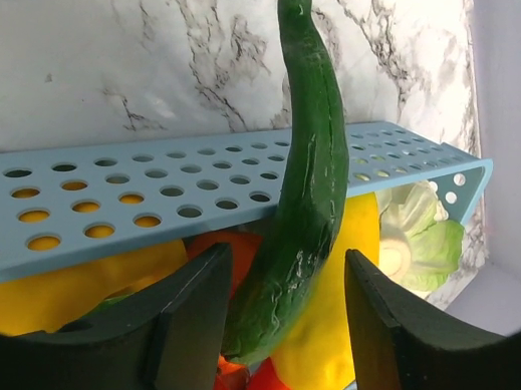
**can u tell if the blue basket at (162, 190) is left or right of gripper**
To reach the blue basket, the hand has to go left.

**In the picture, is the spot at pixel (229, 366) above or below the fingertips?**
The spot at pixel (229, 366) appears below the fingertips in the picture.

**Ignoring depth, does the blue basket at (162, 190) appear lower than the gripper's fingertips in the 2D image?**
No.

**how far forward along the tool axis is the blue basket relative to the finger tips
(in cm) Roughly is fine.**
The along-axis distance from the fingertips to the blue basket works out to 2 cm.

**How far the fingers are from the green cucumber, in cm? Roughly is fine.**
The separation between the fingertips and the green cucumber measures 2 cm.

